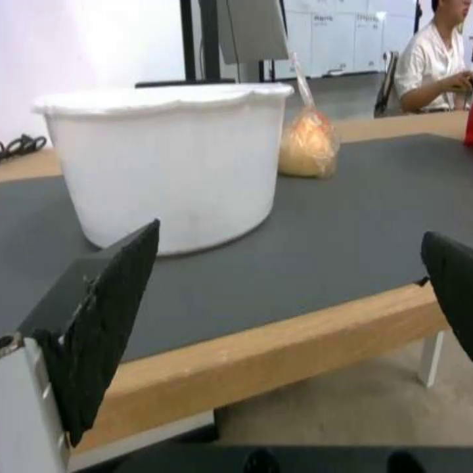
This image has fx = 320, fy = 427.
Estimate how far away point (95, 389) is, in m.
0.08
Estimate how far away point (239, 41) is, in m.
1.88
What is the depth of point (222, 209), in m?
0.27
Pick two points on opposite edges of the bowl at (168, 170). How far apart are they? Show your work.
Actual size: about 18.1 cm
Edge pixels: (63, 175), (276, 166)
Apparent size = sqrt((276 - 63)^2 + (175 - 166)^2) = 213 px
